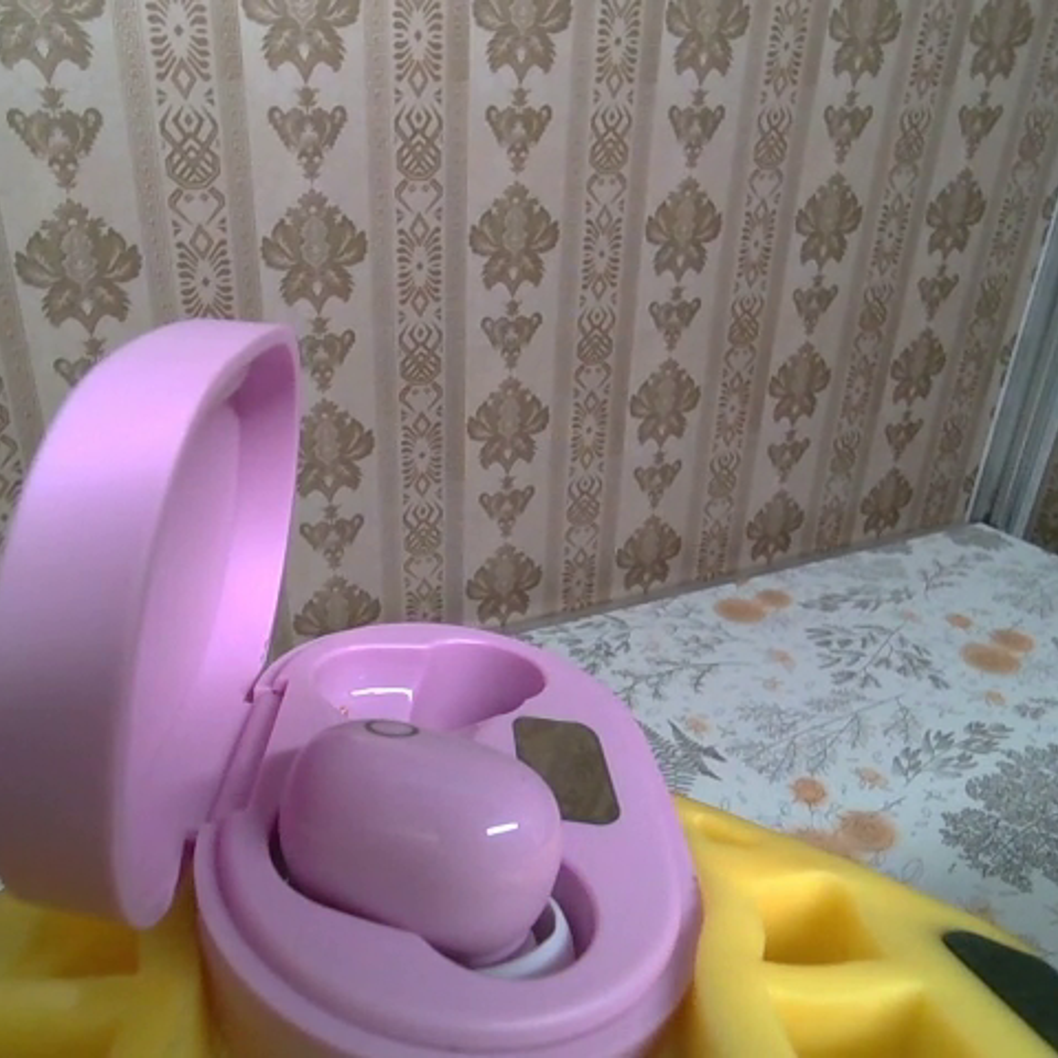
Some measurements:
Edge to edge, the seated earbud at x=422, y=832 spans 14 mm.
Physically, the seated earbud at x=422, y=832 is about 20 mm in length.
Looking through the camera, the lid at x=133, y=616 is about 44 mm away.
